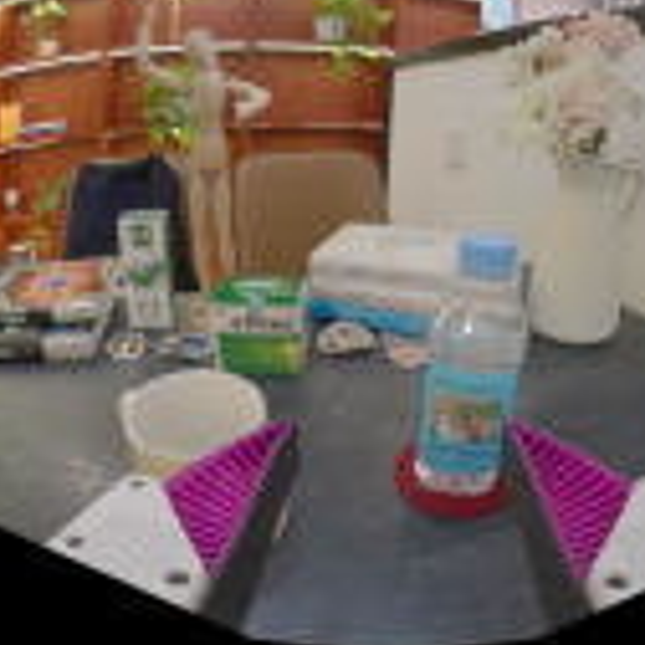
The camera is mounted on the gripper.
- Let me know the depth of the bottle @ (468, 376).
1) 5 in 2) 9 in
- 2
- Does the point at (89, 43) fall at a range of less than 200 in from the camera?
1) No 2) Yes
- 2
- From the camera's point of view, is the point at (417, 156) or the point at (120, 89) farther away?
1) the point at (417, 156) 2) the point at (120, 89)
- 2
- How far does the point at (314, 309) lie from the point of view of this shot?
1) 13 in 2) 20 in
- 2
